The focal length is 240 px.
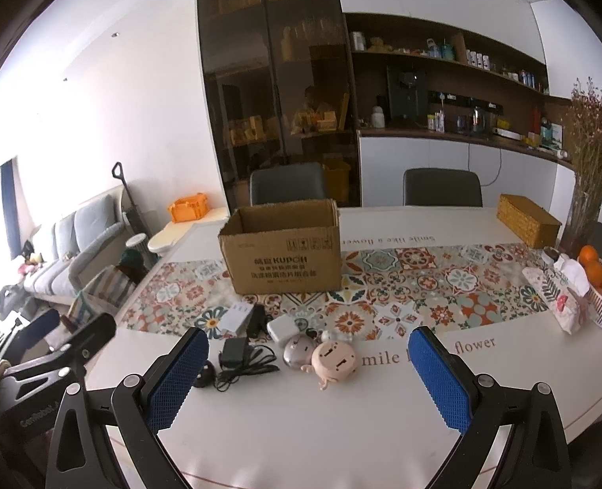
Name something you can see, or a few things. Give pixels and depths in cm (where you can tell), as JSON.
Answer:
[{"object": "patterned tissue pack", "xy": [557, 296]}, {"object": "open cardboard box", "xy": [283, 248], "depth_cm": 44.8}, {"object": "white flat box", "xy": [236, 317], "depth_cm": 44.5}, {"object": "wicker box", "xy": [527, 221]}, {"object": "white charger", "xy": [282, 329], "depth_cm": 38.7}, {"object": "pink round toy", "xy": [333, 362], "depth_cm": 31.5}]

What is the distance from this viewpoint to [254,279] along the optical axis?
1.622 ft

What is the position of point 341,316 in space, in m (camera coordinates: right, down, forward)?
(0.076, 0.134, 0.438)

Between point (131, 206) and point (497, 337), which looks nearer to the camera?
point (497, 337)

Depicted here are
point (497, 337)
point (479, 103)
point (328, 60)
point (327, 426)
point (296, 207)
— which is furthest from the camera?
point (479, 103)

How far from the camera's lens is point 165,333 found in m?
0.439

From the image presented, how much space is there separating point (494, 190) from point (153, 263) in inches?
93.87

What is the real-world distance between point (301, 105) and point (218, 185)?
0.933 meters

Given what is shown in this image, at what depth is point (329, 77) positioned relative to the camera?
1.120 m

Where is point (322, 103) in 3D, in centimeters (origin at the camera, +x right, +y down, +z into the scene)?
(11.4, -80.4, 121.7)

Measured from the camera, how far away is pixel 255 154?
140.4cm

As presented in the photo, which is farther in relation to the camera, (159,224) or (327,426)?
(159,224)

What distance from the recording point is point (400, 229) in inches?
27.54

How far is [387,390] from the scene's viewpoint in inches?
11.49

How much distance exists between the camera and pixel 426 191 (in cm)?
84.0

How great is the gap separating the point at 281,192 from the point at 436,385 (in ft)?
3.827

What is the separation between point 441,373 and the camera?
71 mm

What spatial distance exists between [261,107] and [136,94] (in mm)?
1322
